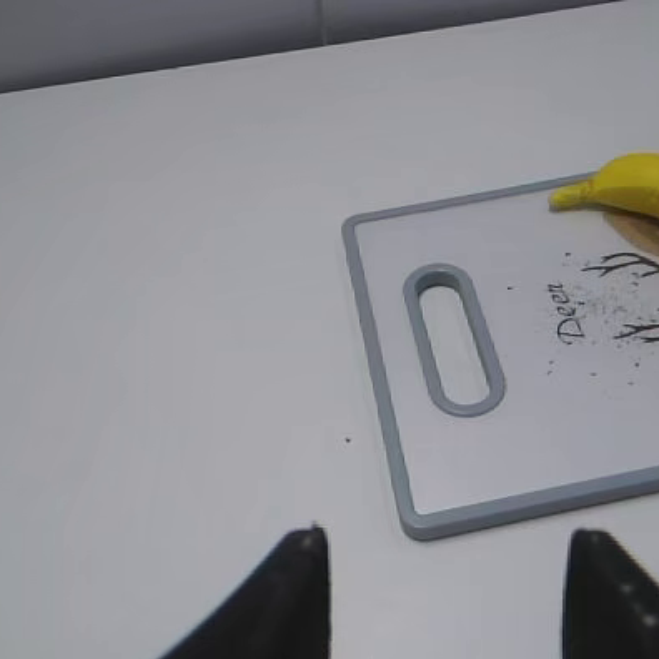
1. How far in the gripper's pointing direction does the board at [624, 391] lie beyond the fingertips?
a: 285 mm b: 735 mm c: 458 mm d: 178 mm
a: 285 mm
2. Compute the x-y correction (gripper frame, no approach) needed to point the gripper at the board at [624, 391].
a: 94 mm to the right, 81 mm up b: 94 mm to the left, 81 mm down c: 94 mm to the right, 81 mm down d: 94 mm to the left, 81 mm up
c: 94 mm to the right, 81 mm down
